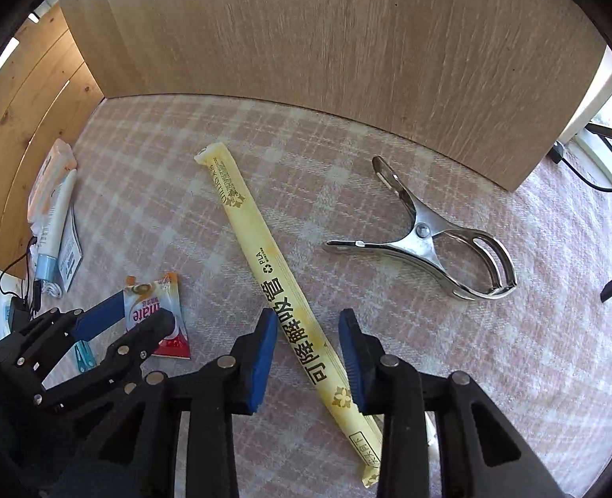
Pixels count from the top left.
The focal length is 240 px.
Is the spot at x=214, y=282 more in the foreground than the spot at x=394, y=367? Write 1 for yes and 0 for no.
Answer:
0
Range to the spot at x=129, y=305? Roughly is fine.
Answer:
I'd estimate 13 centimetres.
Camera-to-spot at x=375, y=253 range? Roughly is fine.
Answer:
13 centimetres from the camera.
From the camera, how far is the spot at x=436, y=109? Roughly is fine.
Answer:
Around 11 centimetres.
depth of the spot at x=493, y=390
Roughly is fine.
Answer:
Somewhere near 10 centimetres.
